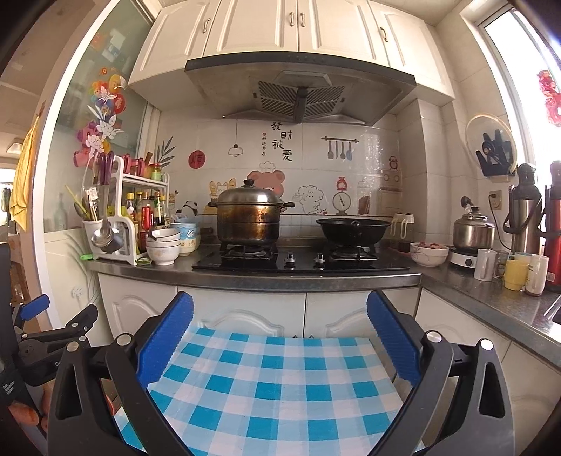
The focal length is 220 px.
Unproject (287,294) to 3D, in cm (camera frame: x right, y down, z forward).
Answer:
(1.6, 18.5, 62.6)

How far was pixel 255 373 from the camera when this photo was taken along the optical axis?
44.8 cm

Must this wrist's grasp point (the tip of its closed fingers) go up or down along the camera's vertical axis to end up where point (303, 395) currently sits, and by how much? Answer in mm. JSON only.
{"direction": "down", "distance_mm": 326}

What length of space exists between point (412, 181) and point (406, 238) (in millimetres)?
323

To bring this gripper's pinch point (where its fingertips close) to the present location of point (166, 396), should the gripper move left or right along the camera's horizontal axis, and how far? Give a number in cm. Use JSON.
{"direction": "left", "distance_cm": 25.0}

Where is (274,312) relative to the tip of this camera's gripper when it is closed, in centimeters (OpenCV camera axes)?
(-2.5, 20.8, 50.3)

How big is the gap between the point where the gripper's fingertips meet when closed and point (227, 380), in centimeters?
44.1

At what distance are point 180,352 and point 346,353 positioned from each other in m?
0.472

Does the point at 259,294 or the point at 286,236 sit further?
the point at 286,236

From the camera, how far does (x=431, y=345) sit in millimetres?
62

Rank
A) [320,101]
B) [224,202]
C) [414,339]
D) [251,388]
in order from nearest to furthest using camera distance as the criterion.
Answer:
[414,339], [251,388], [224,202], [320,101]

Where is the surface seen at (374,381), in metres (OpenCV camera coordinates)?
(0.229, 0.367, 0.402)

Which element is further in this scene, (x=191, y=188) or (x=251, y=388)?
(x=191, y=188)

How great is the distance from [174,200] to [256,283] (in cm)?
82.0

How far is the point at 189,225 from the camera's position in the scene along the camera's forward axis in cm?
80.0

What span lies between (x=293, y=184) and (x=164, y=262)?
2.437ft

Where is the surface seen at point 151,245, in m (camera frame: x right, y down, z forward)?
(-0.426, 0.043, 0.614)

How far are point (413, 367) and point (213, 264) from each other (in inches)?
26.69

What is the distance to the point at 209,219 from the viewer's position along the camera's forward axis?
3.705ft

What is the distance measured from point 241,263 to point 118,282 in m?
0.493

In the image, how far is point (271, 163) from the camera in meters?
1.103

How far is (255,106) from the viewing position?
3.235 ft

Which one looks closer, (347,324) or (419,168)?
(347,324)

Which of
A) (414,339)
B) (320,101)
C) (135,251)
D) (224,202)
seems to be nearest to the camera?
(414,339)

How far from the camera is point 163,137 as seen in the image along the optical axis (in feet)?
3.543

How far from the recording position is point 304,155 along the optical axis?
3.609 feet

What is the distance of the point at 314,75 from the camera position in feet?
2.124
